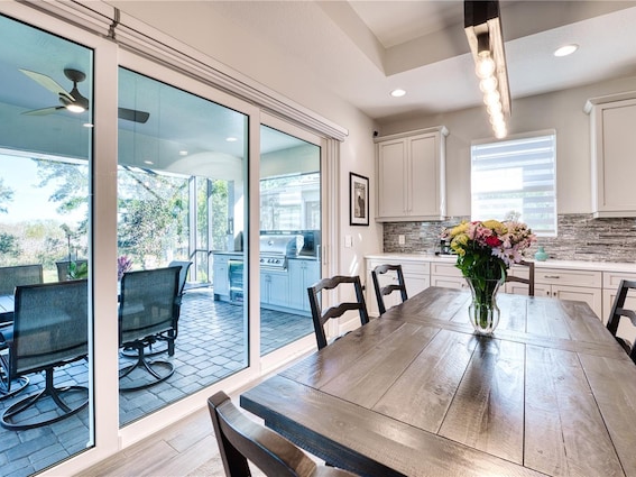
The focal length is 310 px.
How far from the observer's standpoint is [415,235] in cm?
420

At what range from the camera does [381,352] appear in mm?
1228

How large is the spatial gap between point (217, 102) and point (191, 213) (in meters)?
0.84

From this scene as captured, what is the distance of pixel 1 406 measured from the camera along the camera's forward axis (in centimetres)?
158

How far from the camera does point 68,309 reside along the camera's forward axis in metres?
1.65

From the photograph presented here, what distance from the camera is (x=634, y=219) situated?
9.67ft

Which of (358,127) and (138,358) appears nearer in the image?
(138,358)

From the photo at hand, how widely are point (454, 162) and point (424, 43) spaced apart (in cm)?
157

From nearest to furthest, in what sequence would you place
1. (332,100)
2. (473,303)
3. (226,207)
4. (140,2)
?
(473,303) < (140,2) < (226,207) < (332,100)

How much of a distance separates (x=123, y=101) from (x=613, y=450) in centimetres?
249

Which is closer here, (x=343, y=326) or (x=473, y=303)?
(x=473, y=303)

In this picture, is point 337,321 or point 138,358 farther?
point 337,321

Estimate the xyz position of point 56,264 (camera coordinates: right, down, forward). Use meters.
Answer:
(-1.34, 0.13, 1.60)

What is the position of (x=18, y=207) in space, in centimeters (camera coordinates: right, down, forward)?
(-144, -15, 149)

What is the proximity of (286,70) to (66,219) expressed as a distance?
2.08 metres

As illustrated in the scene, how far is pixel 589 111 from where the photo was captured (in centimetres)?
309

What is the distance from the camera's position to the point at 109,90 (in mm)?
1661

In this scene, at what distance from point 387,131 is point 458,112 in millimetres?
930

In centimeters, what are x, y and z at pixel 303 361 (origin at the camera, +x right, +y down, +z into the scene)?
(-5, 47, 116)

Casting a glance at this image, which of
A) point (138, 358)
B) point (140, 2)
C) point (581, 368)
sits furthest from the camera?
point (138, 358)

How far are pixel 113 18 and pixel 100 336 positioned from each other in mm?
1647

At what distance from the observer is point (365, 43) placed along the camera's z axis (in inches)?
106

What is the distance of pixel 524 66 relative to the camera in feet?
9.26
